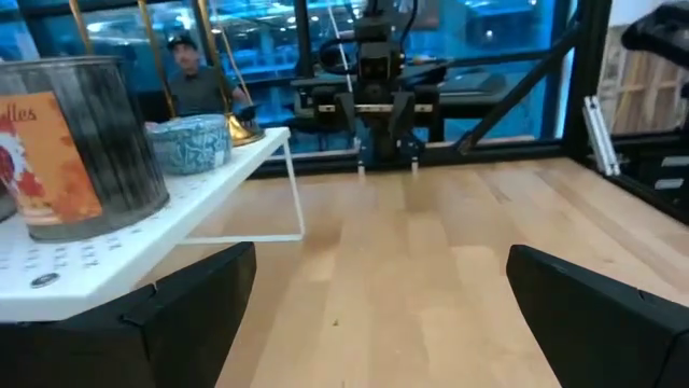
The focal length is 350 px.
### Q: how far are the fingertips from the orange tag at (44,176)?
Roughly 18.0 cm.

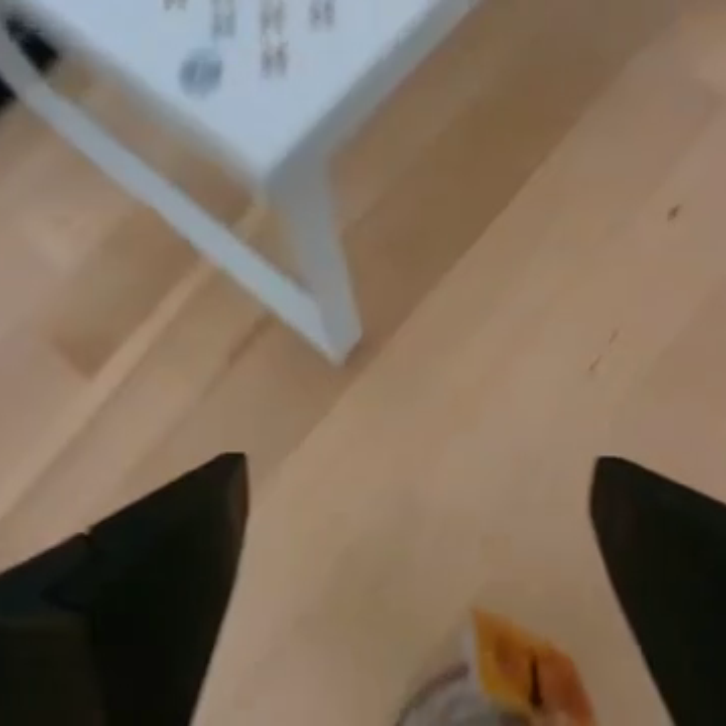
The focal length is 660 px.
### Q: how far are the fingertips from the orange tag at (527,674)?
Roughly 11.8 cm.

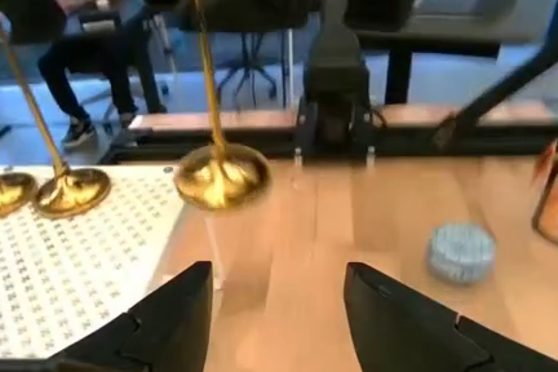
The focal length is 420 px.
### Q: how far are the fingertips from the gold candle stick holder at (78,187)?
Roughly 28.8 cm.

